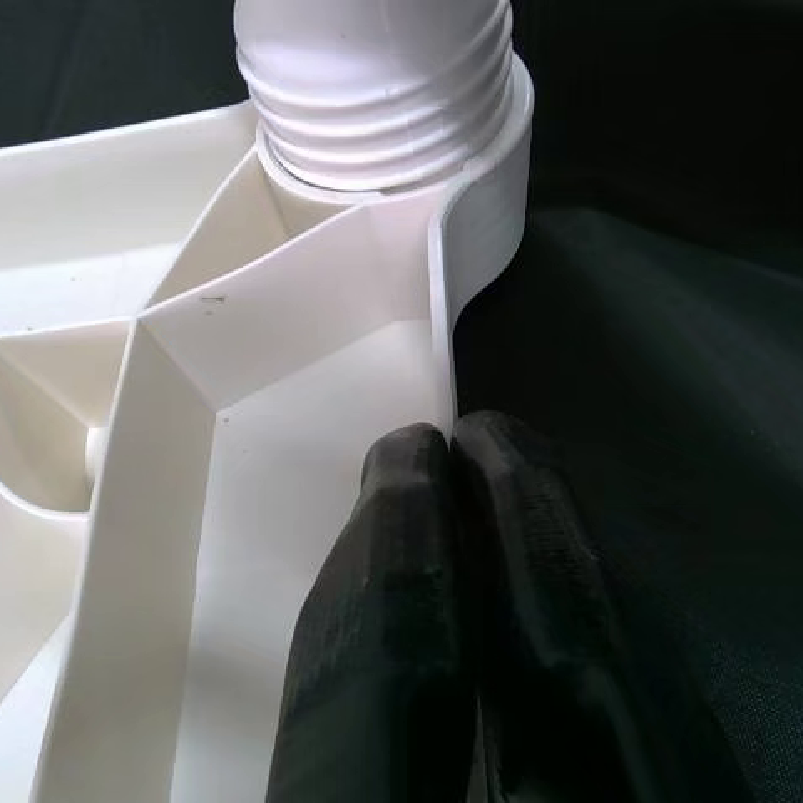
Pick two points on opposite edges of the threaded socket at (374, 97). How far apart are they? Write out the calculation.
Real span ≈ 4.6 cm
Edges: (251, 97), (504, 97)
Span in the image = 504 - 251 = 253 px
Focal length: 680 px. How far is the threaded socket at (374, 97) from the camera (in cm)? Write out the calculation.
Depth = focal length × real span / span in the image = 680 × 4.6 / 253 = 12.4 cm
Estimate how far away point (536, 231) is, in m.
0.17
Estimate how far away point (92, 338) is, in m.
0.15
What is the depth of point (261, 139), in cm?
15.4
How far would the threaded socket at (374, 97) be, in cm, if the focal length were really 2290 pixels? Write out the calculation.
Depth = focal length × real span / span in the image = 2290 × 4.6 / 253 = 41.6 cm
